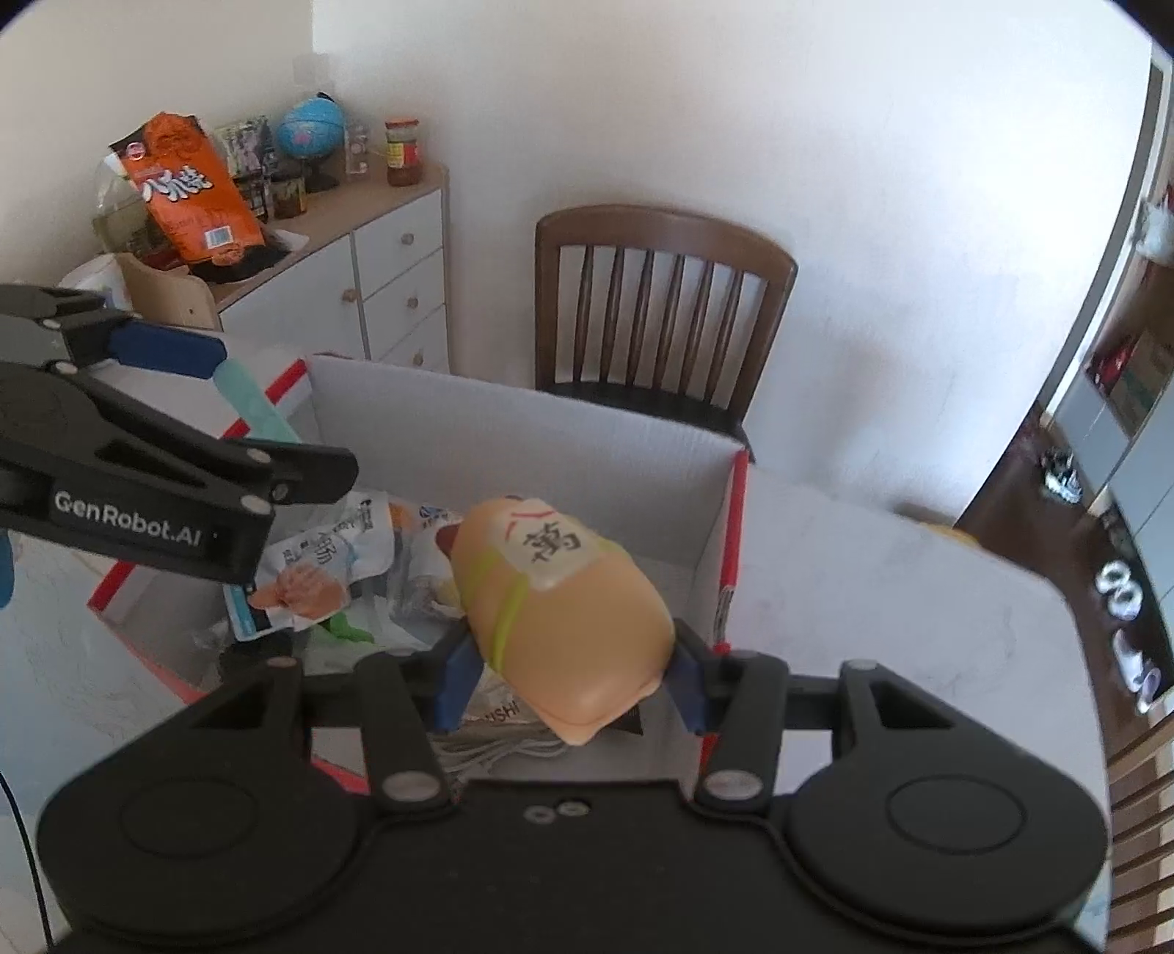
Slicing the image top to bottom at a point between the little blue globe at <312, 127> and the tan squishy toy at <564, 614>, would the little blue globe at <312, 127> be in the left or right half?
[1] left [2] right
Answer: [1]
If an opening were sized for the little blue globe at <312, 127> but the tan squishy toy at <564, 614> needed to pass through, would it be too wide or too narrow?
[1] too narrow [2] too wide
Answer: [2]
If this photo were printed on thin paper and viewed from the printed side, on which side would the orange bag at <169, 157> be: left or right?
[1] left [2] right
Answer: [1]
If each were laid down on its own shelf, which would need the shorter shelf, the tan squishy toy at <564, 614> or the little blue globe at <312, 127>?
[1] the little blue globe [2] the tan squishy toy
Answer: [2]
With pixel x increasing to the right, is the orange bag at <169, 157>'s x-coordinate minus the image centre's x negative or positive?
[1] positive [2] negative
Answer: [2]
If a level laser beam moves upward across the image from its bottom, which of the little blue globe at <312, 127> or the tan squishy toy at <564, 614> does it cross first?
[1] the little blue globe [2] the tan squishy toy
Answer: [2]
